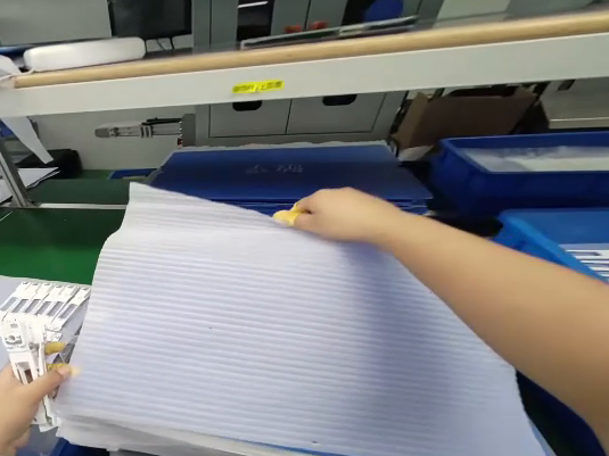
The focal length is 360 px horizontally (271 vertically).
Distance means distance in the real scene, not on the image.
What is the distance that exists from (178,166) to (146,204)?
1.555 feet

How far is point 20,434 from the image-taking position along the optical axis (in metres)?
0.211

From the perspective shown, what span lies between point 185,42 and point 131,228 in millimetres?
1499

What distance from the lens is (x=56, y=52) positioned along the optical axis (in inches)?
16.43

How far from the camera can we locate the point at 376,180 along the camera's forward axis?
0.827 m

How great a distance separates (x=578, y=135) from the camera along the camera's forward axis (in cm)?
146.9

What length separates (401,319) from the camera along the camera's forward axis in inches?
15.93

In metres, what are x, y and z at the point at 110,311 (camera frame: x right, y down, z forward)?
(-0.181, 0.105, 0.309)

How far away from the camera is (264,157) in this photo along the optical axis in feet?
2.964

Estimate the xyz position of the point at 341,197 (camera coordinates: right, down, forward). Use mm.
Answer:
(29, -37, 413)

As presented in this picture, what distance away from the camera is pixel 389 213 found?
38.9 cm

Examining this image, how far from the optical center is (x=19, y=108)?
41.3cm

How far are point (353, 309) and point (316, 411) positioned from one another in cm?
13.5

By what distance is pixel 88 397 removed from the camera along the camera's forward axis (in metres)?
0.269

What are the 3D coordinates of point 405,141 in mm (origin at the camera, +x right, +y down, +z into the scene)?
(288, -369, 1578)
